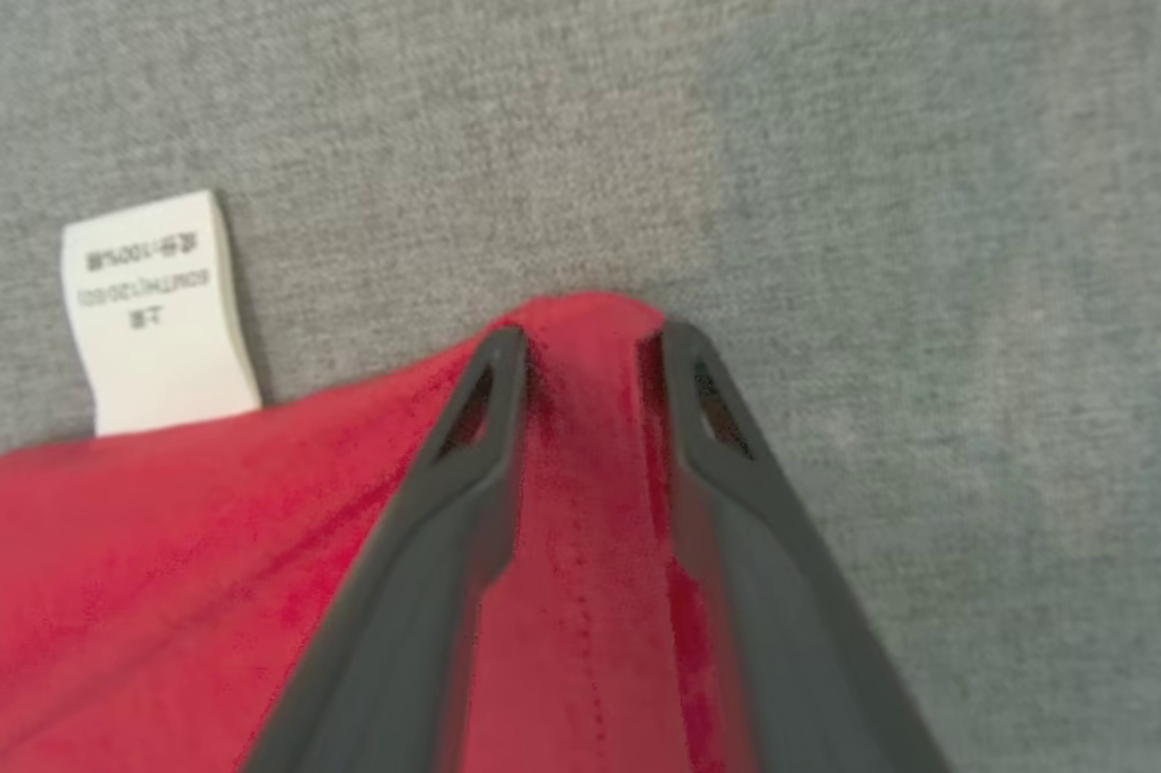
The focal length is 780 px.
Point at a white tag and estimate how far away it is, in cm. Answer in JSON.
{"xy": [150, 291], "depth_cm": 10.9}
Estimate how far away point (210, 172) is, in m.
0.11
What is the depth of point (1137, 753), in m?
0.10
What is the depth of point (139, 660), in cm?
11.7
